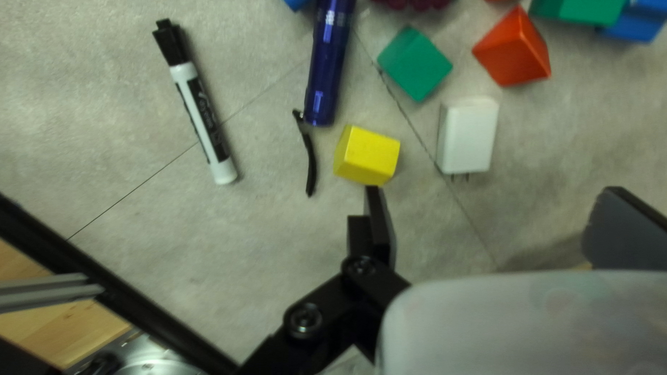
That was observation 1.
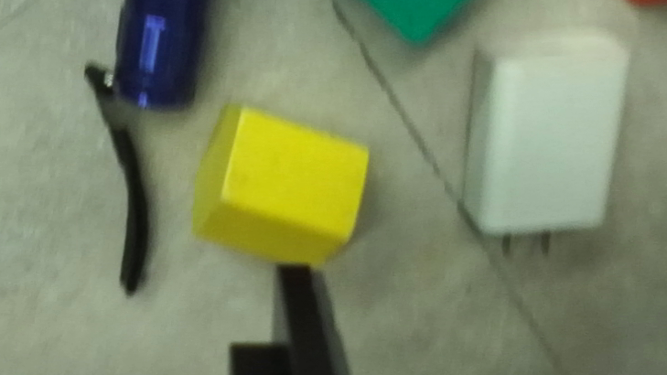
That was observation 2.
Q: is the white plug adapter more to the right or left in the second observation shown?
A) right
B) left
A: A
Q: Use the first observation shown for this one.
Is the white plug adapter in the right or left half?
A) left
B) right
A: B
